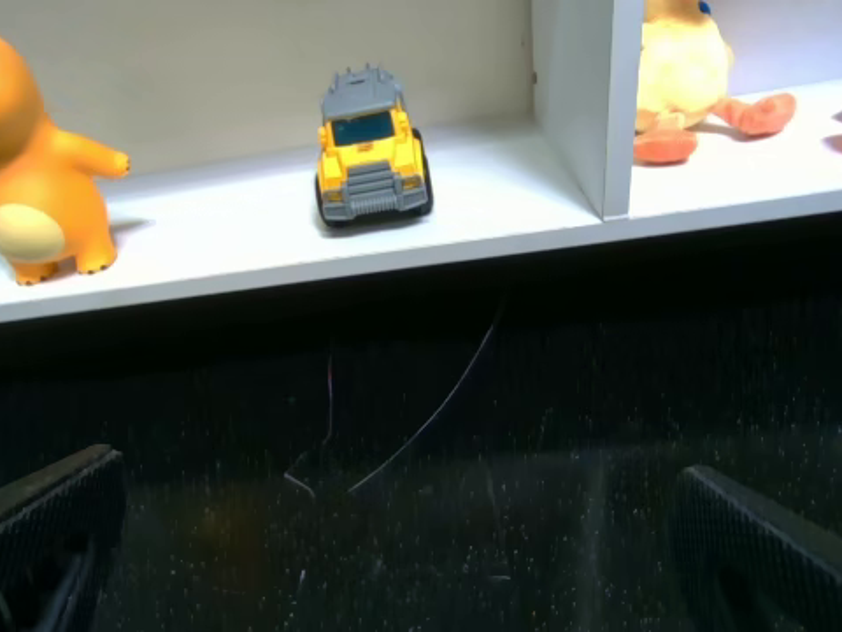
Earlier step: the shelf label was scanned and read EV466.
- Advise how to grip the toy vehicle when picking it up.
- Grip it gently by both sides.
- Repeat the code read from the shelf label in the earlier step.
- EV466
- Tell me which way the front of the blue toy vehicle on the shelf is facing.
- The toy vehicle is yellow and grey, not blue; its front faces the camera.
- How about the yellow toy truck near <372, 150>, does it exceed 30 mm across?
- Yes
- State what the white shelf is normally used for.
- It is used for storing or displaying items.
